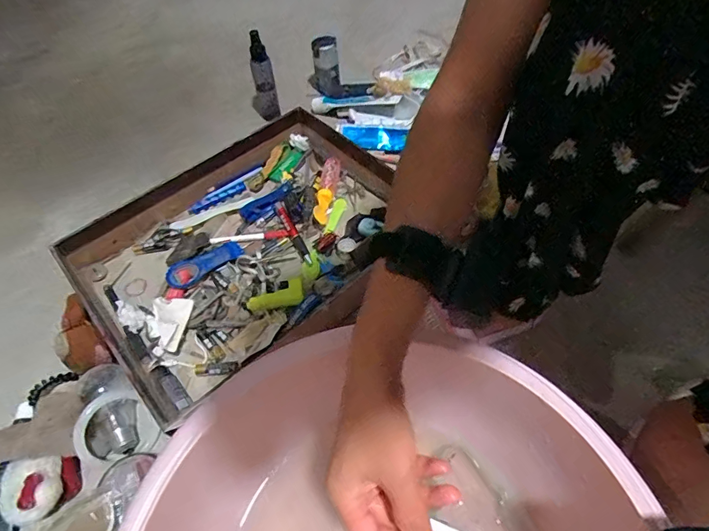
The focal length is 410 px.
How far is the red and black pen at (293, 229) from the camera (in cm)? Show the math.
Edge pixels: (277, 204), (309, 263)
Actual size across the line of sight ~ 9.9 cm
Size in pixels = sqrt((309 - 277)**2 + (263 - 204)**2) = 67 px
Distance = focal length * actual size / size in pixels = 410 * 9.9 / 67 = 60.6 cm
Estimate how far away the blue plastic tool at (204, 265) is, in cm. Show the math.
Edge pixels: (166, 282), (243, 249)
Actual size across the line of sight ~ 11.6 cm
Size in pixels = sqrt((243 - 166)**2 + (282 - 249)**2) = 84 px
Distance = focal length * actual size / size in pixels = 410 * 11.6 / 84 = 56.6 cm
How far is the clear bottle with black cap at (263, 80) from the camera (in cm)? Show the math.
Edge pixels: (252, 29), (268, 121)
Actual size across the line of sight ~ 16.6 cm
Size in pixels = sqrt((268 - 252)**2 + (121 - 29)**2) = 93 px
Distance = focal length * actual size / size in pixels = 410 * 16.6 / 93 = 73.2 cm
